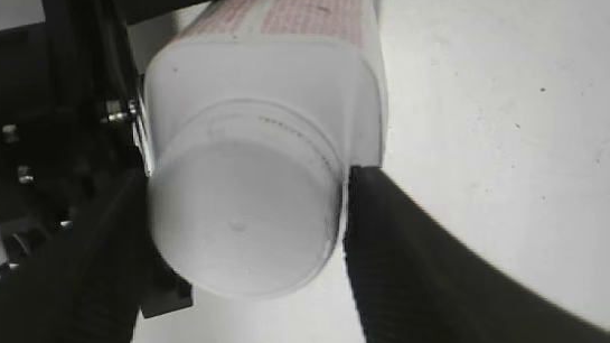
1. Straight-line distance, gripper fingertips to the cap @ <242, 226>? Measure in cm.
about 1.8 cm
